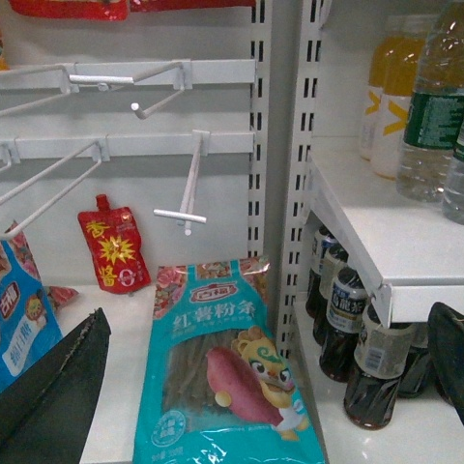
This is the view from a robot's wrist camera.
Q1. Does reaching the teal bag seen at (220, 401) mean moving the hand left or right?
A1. For the teal bag seen at (220, 401), it's left.

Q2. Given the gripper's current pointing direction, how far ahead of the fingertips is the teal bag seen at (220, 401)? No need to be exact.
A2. The teal bag seen at (220, 401) is 21cm ahead.

